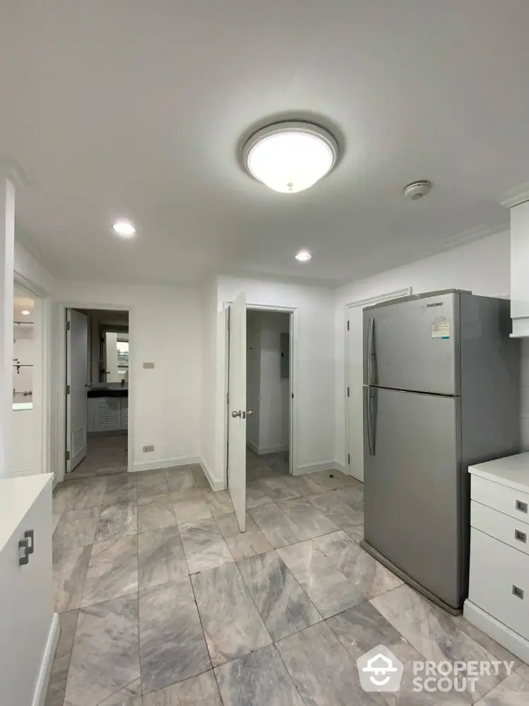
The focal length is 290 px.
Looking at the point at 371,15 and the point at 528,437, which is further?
the point at 528,437

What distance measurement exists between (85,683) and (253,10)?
2.56 meters

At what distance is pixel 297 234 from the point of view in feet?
7.42

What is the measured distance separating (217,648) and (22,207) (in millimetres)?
2756

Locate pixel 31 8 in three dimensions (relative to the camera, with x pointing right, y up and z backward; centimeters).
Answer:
(-62, 92, -78)

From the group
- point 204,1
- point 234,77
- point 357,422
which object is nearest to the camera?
point 204,1

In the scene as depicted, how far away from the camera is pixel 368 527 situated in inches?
86.7

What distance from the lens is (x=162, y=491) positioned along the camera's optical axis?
10.4 feet

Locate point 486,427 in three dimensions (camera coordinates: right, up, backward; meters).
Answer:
(1.34, -0.45, -1.76)

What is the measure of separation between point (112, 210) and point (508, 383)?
2779mm

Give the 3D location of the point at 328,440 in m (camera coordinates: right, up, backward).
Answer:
(0.84, -1.14, -3.81)

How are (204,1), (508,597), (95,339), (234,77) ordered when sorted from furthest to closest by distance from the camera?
(95,339) → (508,597) → (234,77) → (204,1)

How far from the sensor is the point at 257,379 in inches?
180

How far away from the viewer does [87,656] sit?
1.40 m

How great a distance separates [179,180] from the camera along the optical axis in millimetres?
1546

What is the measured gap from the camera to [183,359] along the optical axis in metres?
3.92

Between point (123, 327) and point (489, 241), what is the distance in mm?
5704

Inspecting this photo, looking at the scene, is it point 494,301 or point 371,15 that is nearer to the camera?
point 371,15

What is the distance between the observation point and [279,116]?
1.14 m

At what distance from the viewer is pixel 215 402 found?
315 centimetres

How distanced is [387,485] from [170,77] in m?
2.45

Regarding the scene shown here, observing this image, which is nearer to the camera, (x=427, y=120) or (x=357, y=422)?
(x=427, y=120)

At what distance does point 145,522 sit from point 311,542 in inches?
57.0
